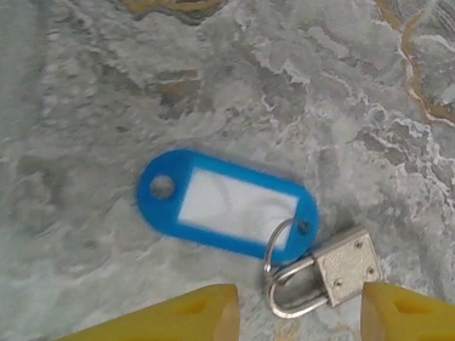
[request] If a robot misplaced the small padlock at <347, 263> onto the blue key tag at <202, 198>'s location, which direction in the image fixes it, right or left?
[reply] Right
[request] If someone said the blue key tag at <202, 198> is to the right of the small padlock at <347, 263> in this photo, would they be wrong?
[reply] Yes
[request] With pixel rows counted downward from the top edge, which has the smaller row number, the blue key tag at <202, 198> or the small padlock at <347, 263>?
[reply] The blue key tag
